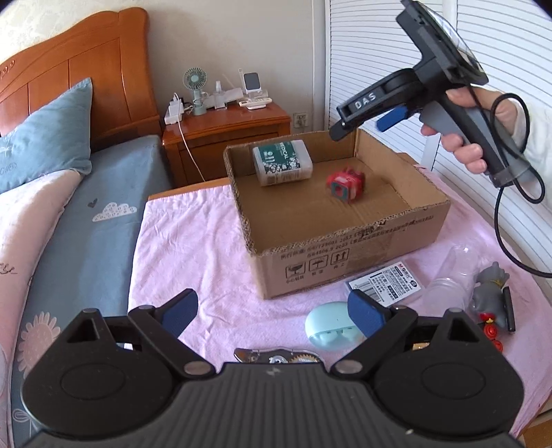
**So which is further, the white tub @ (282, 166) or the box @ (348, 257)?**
the white tub

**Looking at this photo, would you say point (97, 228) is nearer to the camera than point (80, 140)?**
yep

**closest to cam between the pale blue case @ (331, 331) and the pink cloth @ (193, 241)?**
the pale blue case

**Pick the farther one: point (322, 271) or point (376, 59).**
point (376, 59)

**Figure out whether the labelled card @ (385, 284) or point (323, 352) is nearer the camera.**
point (323, 352)

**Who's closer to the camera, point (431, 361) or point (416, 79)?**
point (431, 361)

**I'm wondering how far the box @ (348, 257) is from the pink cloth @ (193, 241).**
~20.8 centimeters

